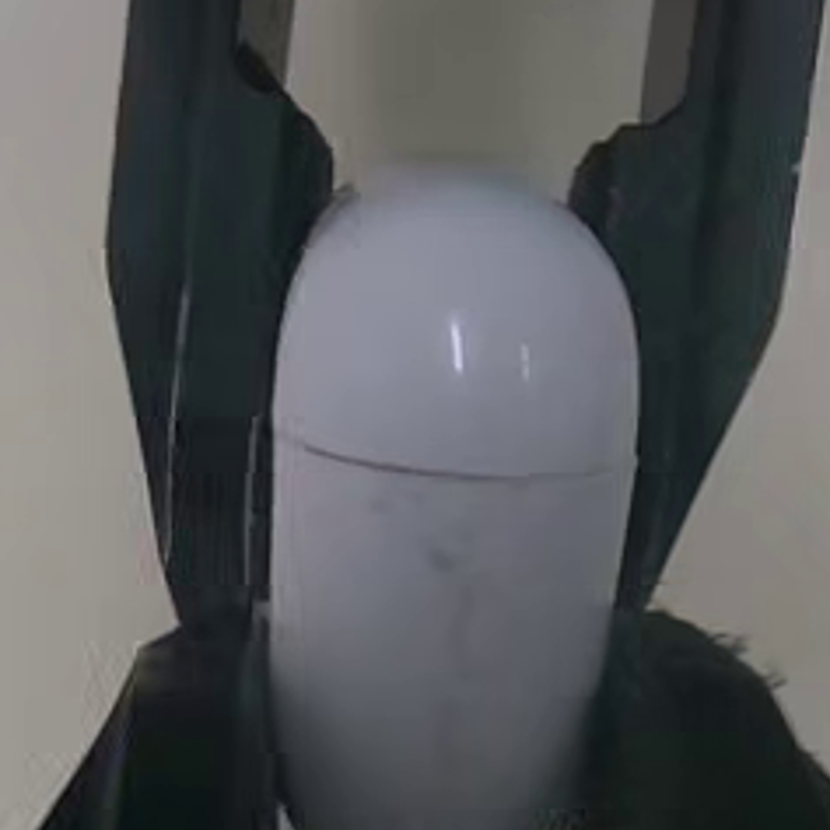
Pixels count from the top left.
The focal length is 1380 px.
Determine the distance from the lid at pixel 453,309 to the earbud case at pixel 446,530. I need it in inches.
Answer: 0.5 in.
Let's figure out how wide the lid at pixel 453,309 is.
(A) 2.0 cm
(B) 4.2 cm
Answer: (A) 2.0 cm
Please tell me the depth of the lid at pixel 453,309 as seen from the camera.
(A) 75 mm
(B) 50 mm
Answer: (A) 75 mm
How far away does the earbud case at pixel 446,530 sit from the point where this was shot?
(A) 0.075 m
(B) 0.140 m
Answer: (A) 0.075 m
